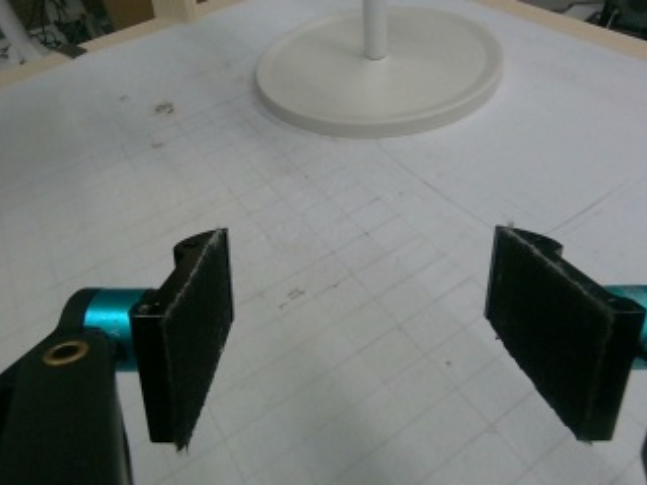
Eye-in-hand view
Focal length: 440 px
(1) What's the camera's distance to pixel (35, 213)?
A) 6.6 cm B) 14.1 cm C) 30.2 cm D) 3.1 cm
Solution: C
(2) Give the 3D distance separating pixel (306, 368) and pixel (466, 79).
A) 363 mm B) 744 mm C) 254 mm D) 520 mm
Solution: C
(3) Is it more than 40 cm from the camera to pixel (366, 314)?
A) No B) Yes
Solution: A
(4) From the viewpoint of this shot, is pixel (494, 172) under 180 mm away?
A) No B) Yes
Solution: A
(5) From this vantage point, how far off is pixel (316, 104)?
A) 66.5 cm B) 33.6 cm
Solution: B
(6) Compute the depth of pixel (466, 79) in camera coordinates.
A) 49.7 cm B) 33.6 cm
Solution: B
